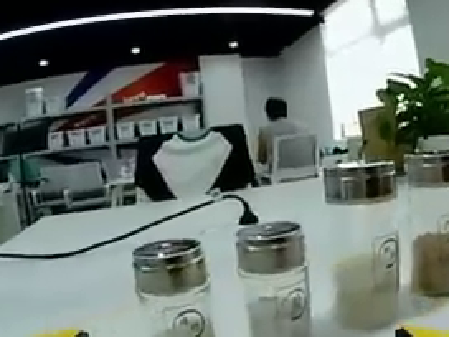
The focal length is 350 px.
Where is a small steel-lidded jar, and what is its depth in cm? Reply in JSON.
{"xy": [273, 266], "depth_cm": 20.1}
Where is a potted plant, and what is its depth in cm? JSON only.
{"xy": [434, 111], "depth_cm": 89.0}
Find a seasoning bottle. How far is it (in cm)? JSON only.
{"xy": [170, 268], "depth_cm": 18.3}
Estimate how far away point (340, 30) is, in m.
3.930
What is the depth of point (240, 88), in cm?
538.9
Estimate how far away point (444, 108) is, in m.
0.866
